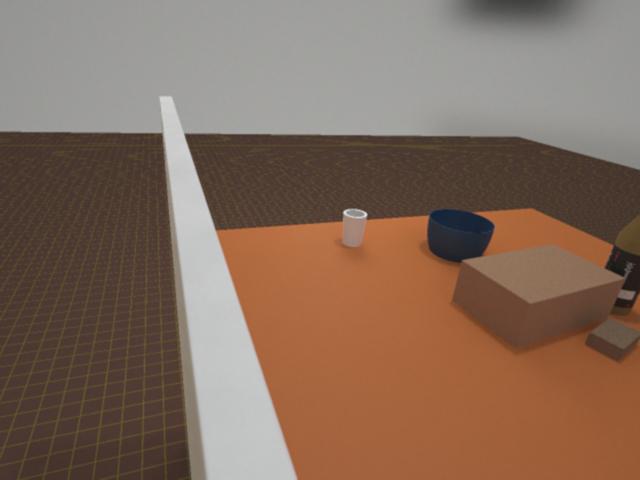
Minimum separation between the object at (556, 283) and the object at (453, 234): 8 cm
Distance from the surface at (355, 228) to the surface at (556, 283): 35 cm
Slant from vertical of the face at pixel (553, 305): 0 deg
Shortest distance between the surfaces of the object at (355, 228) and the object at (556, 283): 22 cm
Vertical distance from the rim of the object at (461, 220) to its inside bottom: 7 cm
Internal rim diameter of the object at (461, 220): 12 cm
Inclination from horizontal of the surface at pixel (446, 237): 86 deg
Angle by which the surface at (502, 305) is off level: 90 deg
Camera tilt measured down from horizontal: 25 deg
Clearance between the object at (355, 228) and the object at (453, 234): 12 cm
